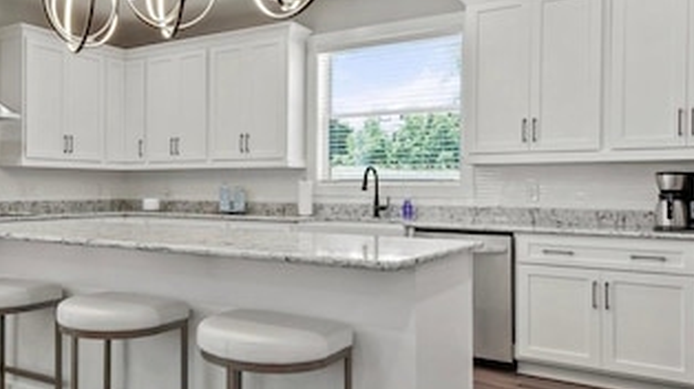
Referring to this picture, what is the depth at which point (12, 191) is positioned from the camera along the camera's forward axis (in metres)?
5.35

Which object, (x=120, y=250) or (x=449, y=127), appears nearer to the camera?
(x=120, y=250)

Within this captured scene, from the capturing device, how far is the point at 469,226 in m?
4.50

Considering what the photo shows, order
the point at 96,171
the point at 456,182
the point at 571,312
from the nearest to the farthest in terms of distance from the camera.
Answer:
the point at 571,312, the point at 456,182, the point at 96,171

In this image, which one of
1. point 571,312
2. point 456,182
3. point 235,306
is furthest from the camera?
point 456,182

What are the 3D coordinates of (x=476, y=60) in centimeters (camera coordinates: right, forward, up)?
(82, 467, 89)

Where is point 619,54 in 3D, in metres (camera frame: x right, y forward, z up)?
(1.55, 4.27, 0.82)

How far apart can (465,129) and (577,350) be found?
5.11 feet

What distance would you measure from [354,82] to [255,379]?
342 cm

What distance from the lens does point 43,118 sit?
17.3 ft

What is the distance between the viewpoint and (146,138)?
5968mm

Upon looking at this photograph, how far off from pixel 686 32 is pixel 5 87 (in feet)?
15.7

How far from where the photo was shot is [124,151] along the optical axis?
6.01 metres

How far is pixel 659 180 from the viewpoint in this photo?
4190 mm

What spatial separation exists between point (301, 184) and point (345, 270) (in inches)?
123

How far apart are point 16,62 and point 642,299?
15.4 feet

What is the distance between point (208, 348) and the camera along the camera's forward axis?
2.16m

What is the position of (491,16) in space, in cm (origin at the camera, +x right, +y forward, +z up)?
(91, 459, 116)

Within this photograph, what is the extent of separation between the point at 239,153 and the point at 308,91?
30.3 inches

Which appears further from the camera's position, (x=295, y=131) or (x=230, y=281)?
(x=295, y=131)

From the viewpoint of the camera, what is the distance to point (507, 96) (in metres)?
4.59

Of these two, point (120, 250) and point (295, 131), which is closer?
point (120, 250)

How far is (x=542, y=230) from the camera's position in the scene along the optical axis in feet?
13.9
